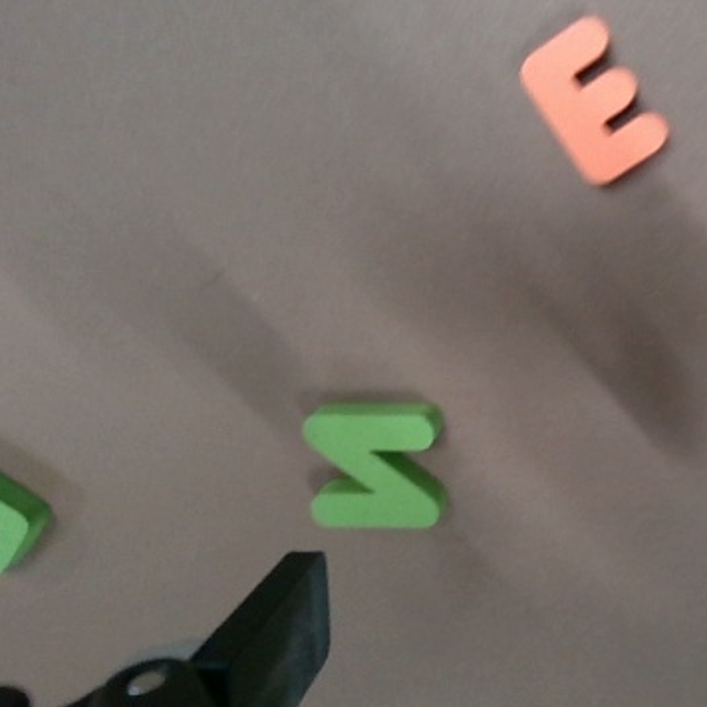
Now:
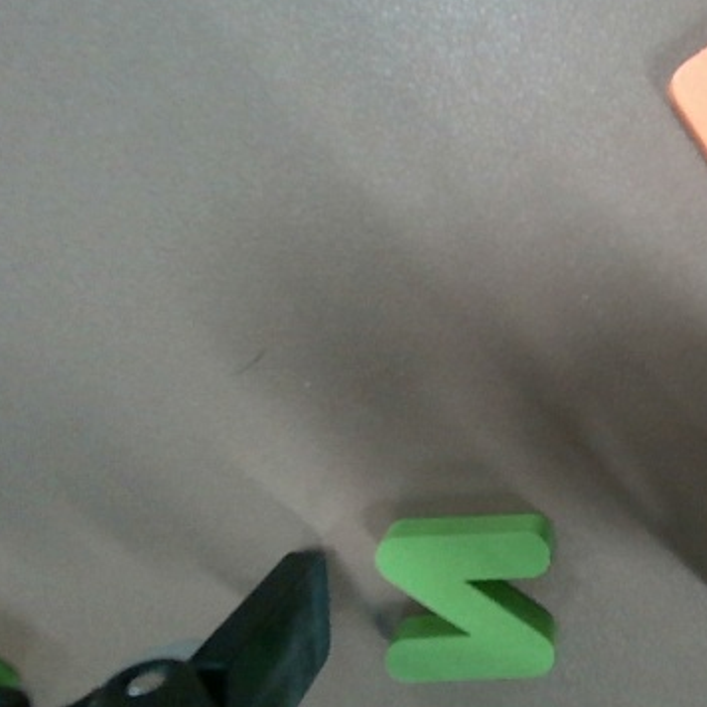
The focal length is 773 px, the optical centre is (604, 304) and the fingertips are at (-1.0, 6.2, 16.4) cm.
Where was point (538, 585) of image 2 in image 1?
[425, 455]
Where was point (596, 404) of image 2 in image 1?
[473, 320]
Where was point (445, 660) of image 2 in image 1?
[356, 511]
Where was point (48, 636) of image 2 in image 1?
[69, 479]
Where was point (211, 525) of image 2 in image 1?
[187, 401]
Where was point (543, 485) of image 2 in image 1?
[433, 382]
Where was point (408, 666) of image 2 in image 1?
[327, 514]
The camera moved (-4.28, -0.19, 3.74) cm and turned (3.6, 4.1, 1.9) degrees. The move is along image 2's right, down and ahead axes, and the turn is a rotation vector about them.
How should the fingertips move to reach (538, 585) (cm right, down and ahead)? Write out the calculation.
Match in image 1: (425, 455)
Lens distortion: small
With the camera's turn undone = (425, 455) rotated by (-3.6, -4.1, -1.9) degrees = (369, 517)
Shift in x = 369 - 538 = -169 px
Pixels from centre = 369 - 604 = -235 px
Depth = (focal length * move right - pixels from centre * move ahead) / shift = (773 * (-4.28) - (-235) * 3.74) / (-169) = (-3308.44 - (-878.9)) / (-169) = -2429.54 / (-169) = 14.4 cm
Right of the camera = (x - centre x) * depth / focal length = (538 - 604) * 14.4 / 773 = -1.2 cm
Down from the camera = (y - centre y) * depth / focal length = (585 - 304) * 14.4 / 773 = 5.2 cm
Offset = (right, down, depth) - fingertips = (-1.2, 5.2, 14.4) - (-1.0, 6.2, 16.4) = (-0.2, -1.0, -2.0) cm
Between the fingers? maybe
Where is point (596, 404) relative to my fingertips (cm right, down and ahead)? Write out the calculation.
Match in image 1: (473, 320)
Lens distortion: small
With the camera's turn undone = (473, 320) rotated by (-3.6, -4.1, -1.9) degrees = (416, 375)
Shift in x = 416 - 596 = -180 px
Pixels from centre = 416 - 604 = -188 px
Depth = (focal length * move right - pixels from centre * move ahead) / shift = (773 * (-4.28) - (-188) * 3.74) / (-180) = (-3308.44 - (-703.12)) / (-180) = -2605.32 / (-180) = 14.5 cm
Right of the camera = (x - centre x) * depth / focal length = (596 - 604) * 14.5 / 773 = -0.2 cm
Down from the camera = (y - centre y) * depth / focal length = (404 - 304) * 14.5 / 773 = 1.9 cm
Offset = (right, down, depth) - fingertips = (-0.2, 1.9, 14.5) - (-1.0, 6.2, 16.4) = (0.8, -4.3, -1.9) cm
Between the fingers? no
